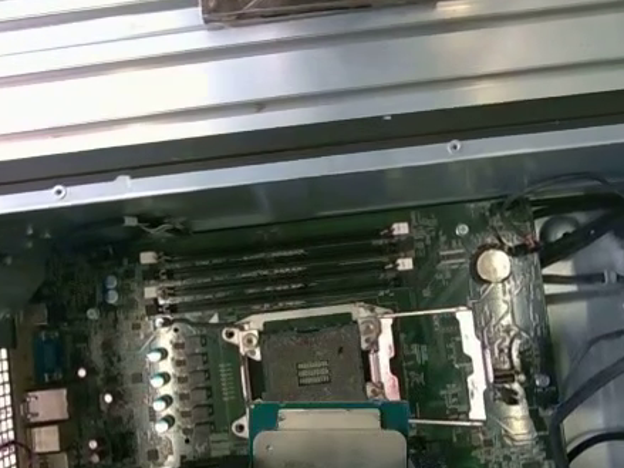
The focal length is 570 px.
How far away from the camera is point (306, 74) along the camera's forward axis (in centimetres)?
38.1

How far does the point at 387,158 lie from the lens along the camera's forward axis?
0.197m

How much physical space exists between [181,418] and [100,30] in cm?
26.2

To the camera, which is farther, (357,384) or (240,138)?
(357,384)

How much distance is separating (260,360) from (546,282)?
18.3cm

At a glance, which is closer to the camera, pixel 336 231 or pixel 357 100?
pixel 336 231

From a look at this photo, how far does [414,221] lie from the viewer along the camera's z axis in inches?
13.54

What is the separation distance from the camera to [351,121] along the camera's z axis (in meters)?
0.197

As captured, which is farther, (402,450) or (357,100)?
(357,100)

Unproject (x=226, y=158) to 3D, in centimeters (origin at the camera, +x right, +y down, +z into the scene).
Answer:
(-3.0, -2.6, 19.6)

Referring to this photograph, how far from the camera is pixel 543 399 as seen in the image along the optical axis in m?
0.330

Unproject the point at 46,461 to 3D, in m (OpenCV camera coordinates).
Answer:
(-0.151, 0.129, 0.308)

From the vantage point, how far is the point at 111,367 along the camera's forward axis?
1.087 ft

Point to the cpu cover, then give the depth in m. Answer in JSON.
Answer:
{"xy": [439, 362], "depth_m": 0.334}

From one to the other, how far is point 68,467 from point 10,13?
0.987ft

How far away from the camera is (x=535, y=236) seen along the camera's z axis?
0.342m

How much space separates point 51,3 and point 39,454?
29.3cm

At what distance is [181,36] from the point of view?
384mm
